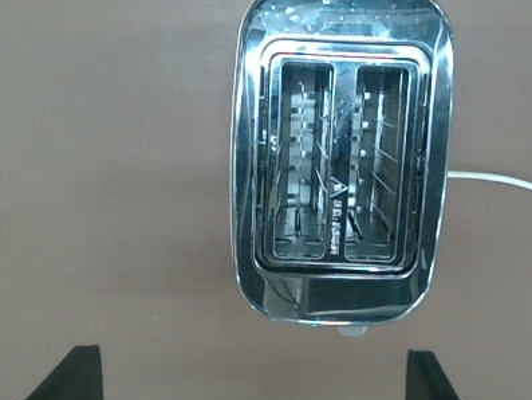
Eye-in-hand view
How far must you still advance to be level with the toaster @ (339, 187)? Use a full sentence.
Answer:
Along the tool axis, the toaster @ (339, 187) sits beyond the tool tip by 20.6 cm.
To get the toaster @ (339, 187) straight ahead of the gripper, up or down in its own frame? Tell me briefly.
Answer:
Shift up.
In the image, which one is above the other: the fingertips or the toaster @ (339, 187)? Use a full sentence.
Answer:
The toaster @ (339, 187) appears above the fingertips in the image.
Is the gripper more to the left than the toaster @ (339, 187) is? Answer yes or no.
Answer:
Yes
